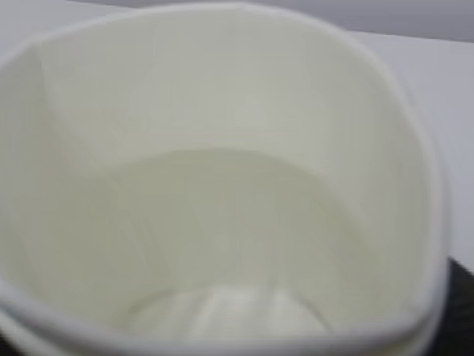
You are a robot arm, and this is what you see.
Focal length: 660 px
the cup ahead of fingertips along the gripper's pointing direction:
2.7 cm
Wrist image vertical direction from the gripper's centerline for the cup:
Down
TCP lateral offset to the cup:
Left 0.6 cm
